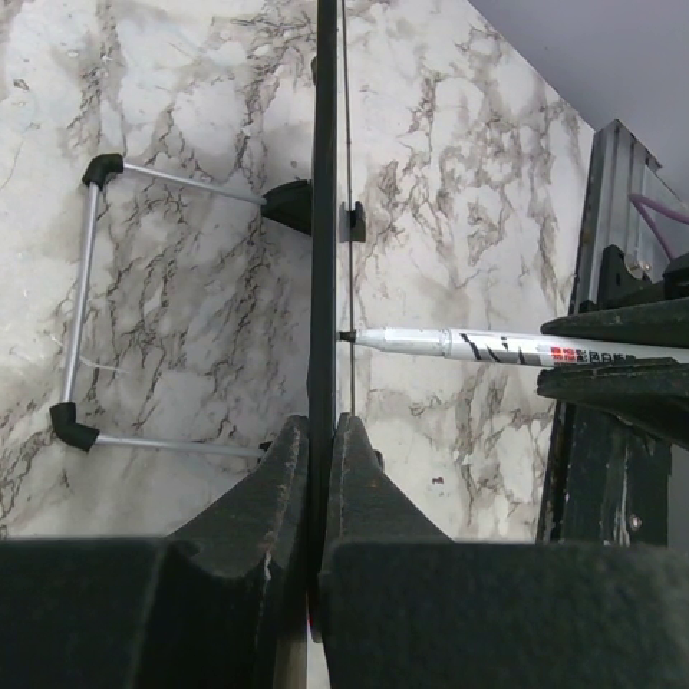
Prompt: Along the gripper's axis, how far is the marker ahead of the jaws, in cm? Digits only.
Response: 4.2

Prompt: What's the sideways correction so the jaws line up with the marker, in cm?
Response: right: 4.1

